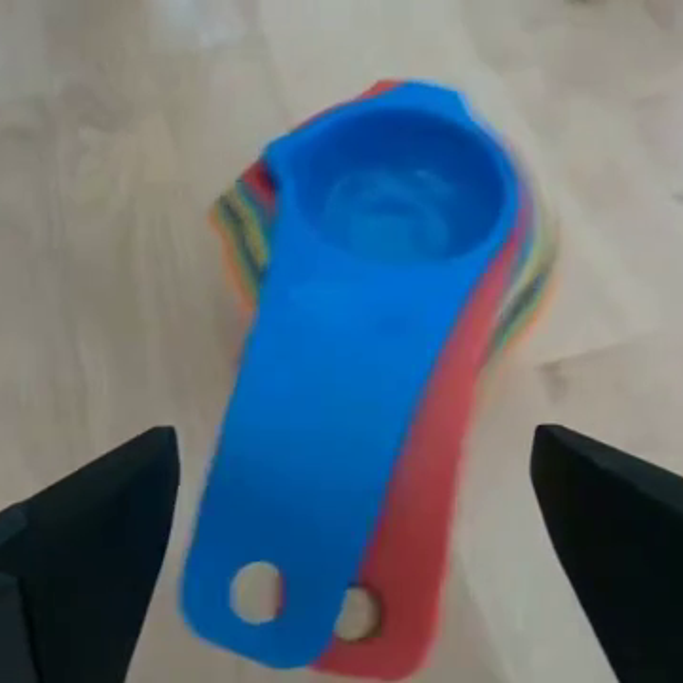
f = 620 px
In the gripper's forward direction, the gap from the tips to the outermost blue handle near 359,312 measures 2.3 cm.
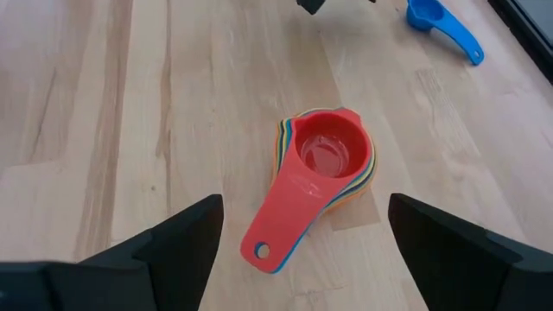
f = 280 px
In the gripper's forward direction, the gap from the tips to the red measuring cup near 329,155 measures 12.2 cm.
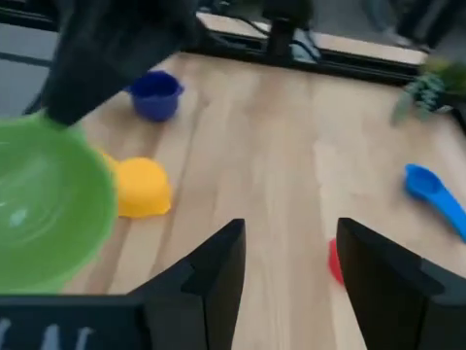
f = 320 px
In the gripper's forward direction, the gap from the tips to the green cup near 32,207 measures 3.6 cm.
